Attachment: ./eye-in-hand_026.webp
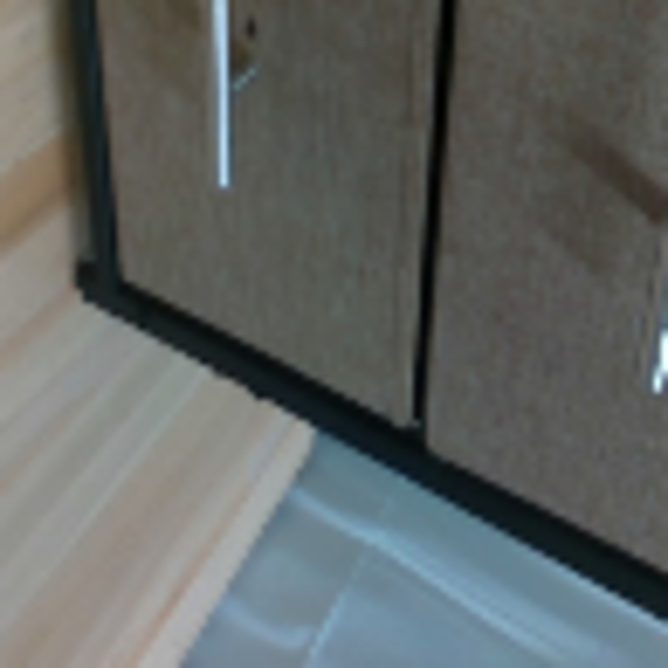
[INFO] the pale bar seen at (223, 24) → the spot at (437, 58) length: 10.5 centimeters.
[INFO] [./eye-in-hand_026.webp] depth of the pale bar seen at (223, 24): 40.5 centimeters.
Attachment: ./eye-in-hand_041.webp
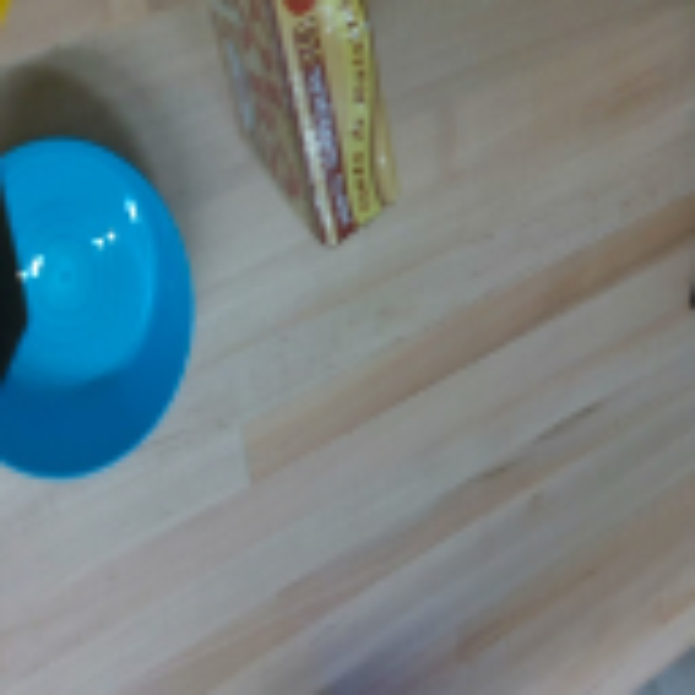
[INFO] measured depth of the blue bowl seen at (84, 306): 40.6 centimeters.
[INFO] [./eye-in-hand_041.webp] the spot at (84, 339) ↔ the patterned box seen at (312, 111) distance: 20.6 centimeters.
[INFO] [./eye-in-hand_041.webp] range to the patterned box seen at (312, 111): 28.1 centimeters.
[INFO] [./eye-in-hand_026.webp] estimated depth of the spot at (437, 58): 37.5 centimeters.
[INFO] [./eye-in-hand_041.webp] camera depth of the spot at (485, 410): 52.4 centimeters.
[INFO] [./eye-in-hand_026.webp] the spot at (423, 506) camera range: 99.3 centimeters.
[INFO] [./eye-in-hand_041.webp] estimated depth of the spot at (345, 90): 28.2 centimeters.
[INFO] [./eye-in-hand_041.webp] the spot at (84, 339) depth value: 40.9 centimeters.
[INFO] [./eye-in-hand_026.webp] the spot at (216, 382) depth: 76.2 centimeters.
